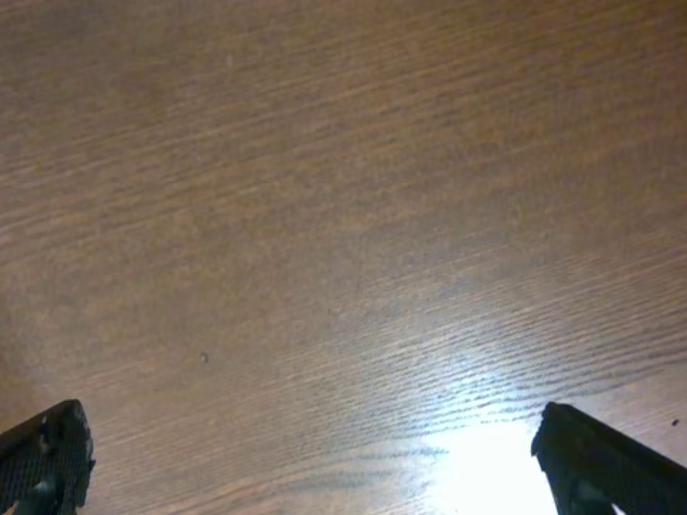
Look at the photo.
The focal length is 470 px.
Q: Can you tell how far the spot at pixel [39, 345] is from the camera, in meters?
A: 0.215 meters.
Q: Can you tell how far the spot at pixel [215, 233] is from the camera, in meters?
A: 0.225 meters.
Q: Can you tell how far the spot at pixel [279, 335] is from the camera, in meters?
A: 0.237 meters.
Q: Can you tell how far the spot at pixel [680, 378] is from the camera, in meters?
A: 0.286 meters.
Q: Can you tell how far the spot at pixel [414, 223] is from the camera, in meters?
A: 0.243 meters.
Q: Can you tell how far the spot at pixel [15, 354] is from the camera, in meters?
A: 0.214 meters.
